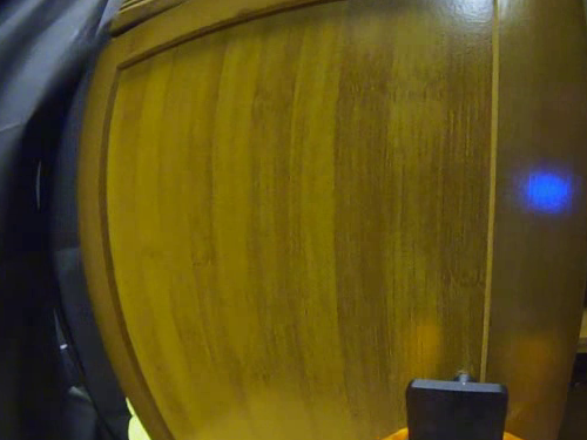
What's the camera's distance to the spot at pixel (351, 234)? Round it. Don't use digits. fourteen centimetres
How far is the spot at pixel (255, 78) to the spot at pixel (409, 243)? Round it. Don't use digits. ten centimetres
Report the depth value at the spot at pixel (328, 417). Round it. Don't use digits. sixteen centimetres
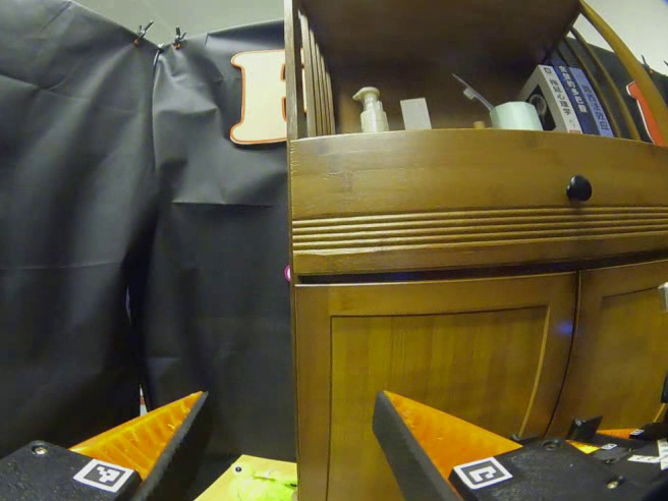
What's the camera's distance to the spot at pixel (501, 123)? Round it. Don't use digits. forty centimetres
How far is the spot at pixel (501, 123) to the spot at pixel (360, 93)? Round it. Don't use digits. twenty-five centimetres
Report the depth value at the spot at pixel (141, 374). Round it. Don't use digits. fifty-four centimetres
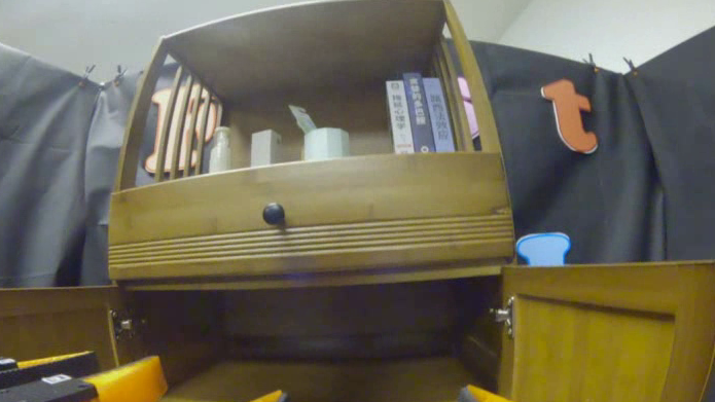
What's the camera's distance to the spot at pixel (201, 240)? Round it. Don't use digits. forty centimetres
How far is the spot at pixel (320, 15) to the spot at pixel (201, 240)? Round it. Don't use digits. fifty-seven centimetres
Report the depth value at the spot at pixel (408, 93). Round it. Don't use digits. seventy-one centimetres
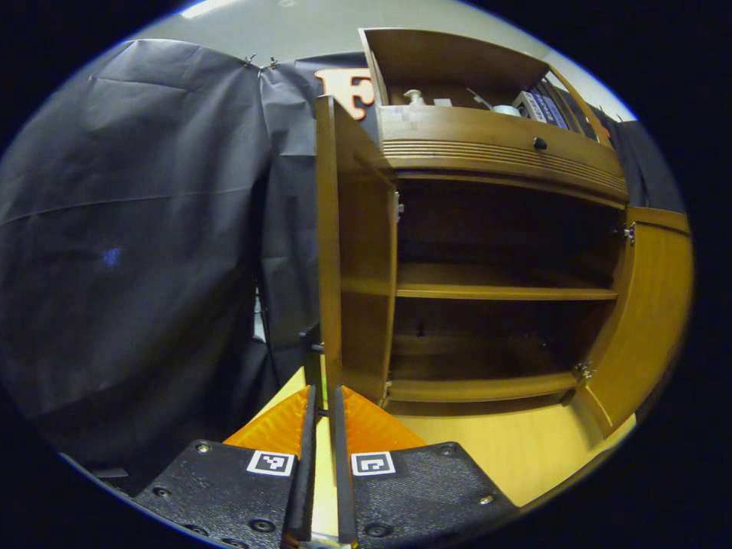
What's the camera's distance to the spot at pixel (188, 351)? Round it. Don't use digits. forty-two centimetres
How far is the spot at pixel (206, 281) to the spot at pixel (435, 425)? Round it. Don't use digits. sixty-six centimetres
Report the depth value at the spot at pixel (284, 324). Round it. Don't use digits. seventy-three centimetres
